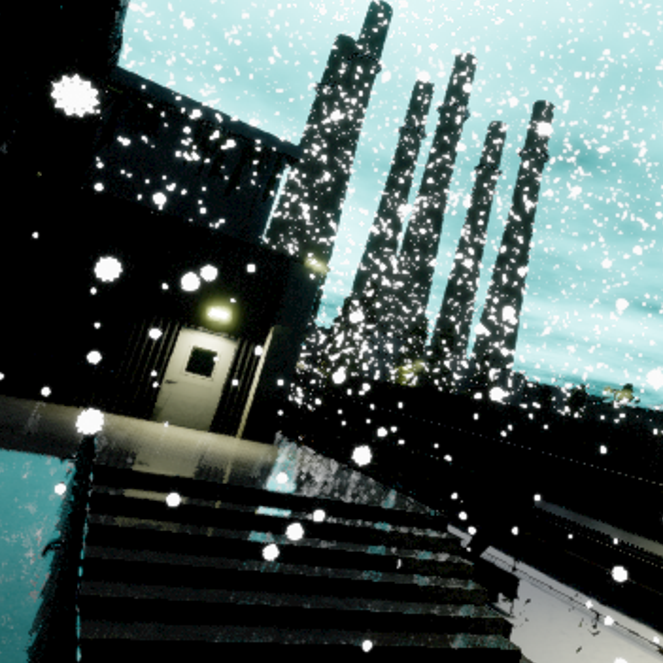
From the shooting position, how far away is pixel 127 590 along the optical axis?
8.27 m

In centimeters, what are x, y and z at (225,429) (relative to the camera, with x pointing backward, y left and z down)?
(-1716, 265, 244)

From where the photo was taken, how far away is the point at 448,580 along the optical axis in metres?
10.8

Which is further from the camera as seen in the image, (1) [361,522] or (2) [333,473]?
(2) [333,473]

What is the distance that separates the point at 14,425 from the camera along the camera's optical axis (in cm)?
1139

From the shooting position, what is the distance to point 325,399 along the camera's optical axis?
107ft

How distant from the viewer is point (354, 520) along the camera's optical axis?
11288 mm

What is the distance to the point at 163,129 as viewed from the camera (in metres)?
32.0

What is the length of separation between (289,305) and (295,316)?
1.19 ft

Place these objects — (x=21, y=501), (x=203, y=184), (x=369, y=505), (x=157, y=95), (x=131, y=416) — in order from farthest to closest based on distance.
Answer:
(x=203, y=184), (x=157, y=95), (x=131, y=416), (x=369, y=505), (x=21, y=501)

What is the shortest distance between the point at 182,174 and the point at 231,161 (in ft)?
8.89

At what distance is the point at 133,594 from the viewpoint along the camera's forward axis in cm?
819

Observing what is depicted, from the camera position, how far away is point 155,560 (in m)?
8.75

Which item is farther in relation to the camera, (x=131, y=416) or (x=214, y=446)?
(x=131, y=416)

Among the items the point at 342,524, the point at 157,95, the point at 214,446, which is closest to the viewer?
the point at 342,524

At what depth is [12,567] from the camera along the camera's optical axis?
703cm

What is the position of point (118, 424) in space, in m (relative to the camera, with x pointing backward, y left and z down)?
(-14.59, 4.54, 1.87)

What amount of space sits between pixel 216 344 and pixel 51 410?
4157mm

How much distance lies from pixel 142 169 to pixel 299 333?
728 inches

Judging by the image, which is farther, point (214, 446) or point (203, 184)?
point (203, 184)

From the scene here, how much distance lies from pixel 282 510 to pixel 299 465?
3.90 meters

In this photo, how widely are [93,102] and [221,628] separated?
290 inches

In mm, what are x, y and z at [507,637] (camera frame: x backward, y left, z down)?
(-10975, -3110, 5190)
